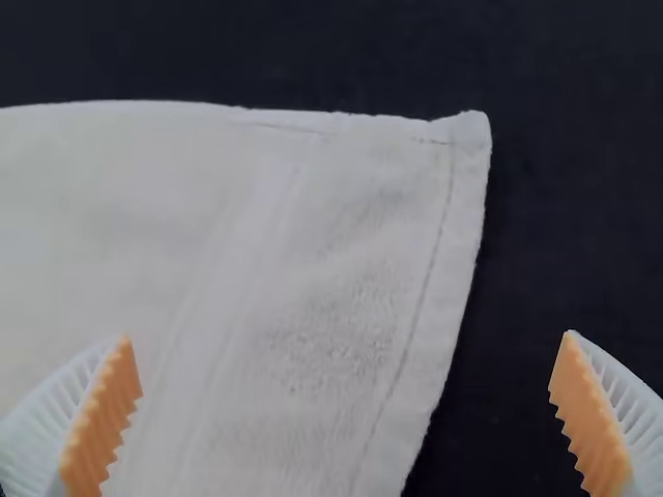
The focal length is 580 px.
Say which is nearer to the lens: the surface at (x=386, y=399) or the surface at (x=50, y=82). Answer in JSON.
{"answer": "surface at (x=386, y=399)"}
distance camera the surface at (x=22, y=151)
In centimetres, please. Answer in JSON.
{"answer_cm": 25.8}
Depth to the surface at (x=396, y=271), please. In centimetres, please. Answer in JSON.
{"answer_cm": 18.0}
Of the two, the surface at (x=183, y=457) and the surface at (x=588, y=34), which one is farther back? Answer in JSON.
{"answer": "surface at (x=588, y=34)"}
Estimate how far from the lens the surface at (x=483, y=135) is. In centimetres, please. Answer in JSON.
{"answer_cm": 19.3}
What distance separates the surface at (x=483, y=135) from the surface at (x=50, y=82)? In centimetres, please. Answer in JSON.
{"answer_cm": 25.7}
